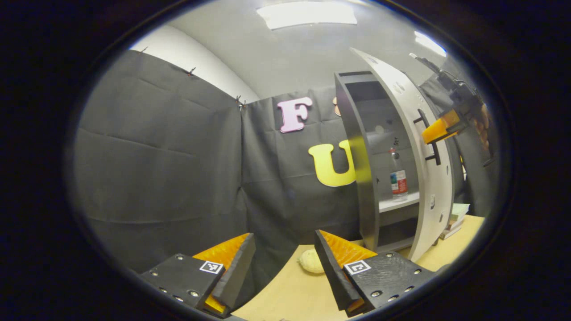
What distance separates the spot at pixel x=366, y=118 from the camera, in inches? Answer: 15.2 inches.
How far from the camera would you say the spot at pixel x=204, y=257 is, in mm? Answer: 78 millimetres.
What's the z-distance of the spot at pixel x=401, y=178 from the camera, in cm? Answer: 31.2 centimetres.
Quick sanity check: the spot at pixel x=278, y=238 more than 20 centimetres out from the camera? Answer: Yes.
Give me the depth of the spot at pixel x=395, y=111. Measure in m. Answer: 0.343 metres.
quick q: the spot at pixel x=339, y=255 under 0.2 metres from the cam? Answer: Yes.
